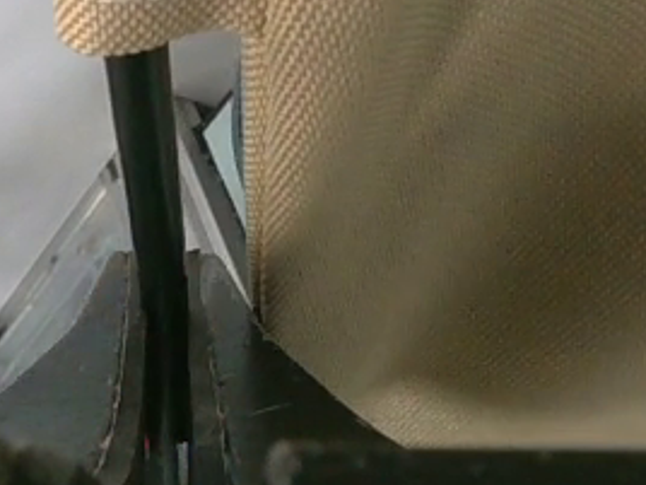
As seen in the photo, which lies farther from the camera: point (213, 136) or point (157, 300)? Use a full sentence. Between point (213, 136) and point (157, 300), the one lying at greater depth is point (213, 136).
When you look at this photo, can you tell me which of the two, point (206, 211) or the thin black pole at (145, 160), is positioned farther away from the camera that took it? Use a full sentence. Between point (206, 211) and the thin black pole at (145, 160), the more distant from the lens is point (206, 211).
How far off is point (71, 396) from whoever took this picture? Tell me briefly. The depth of point (71, 396) is 3.4 in.
I need the actual distance from the thin black pole at (145, 160) to point (71, 396), not the on-screen one. Use a full sentence. Going straight from the thin black pole at (145, 160) to point (71, 396) covers 1.1 in.
How much distance separates the camera from point (100, 138)? Use a full sentence. In this image, the depth of point (100, 138) is roughly 26.8 in.
camera to point (360, 213) distance pls
Tell me briefly. The photo places point (360, 213) at a depth of 5.1 in.
Estimate the camera's range to point (449, 208). Tell me briefly. The range from the camera to point (449, 208) is 5.7 in.
